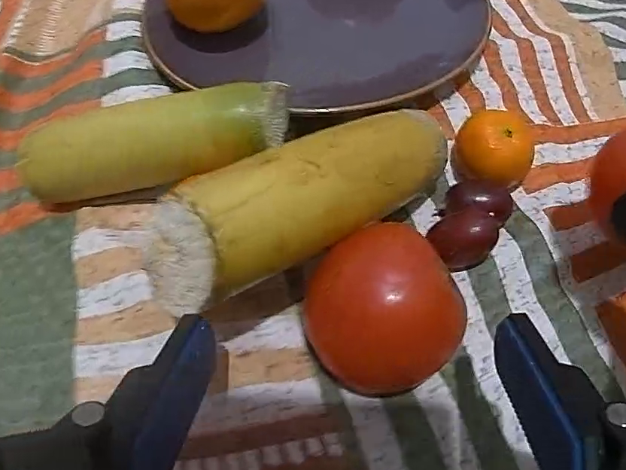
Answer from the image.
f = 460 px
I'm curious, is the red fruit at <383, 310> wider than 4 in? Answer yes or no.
no

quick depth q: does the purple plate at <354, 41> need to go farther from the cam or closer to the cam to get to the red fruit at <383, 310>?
closer

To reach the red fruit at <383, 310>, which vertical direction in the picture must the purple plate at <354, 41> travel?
down

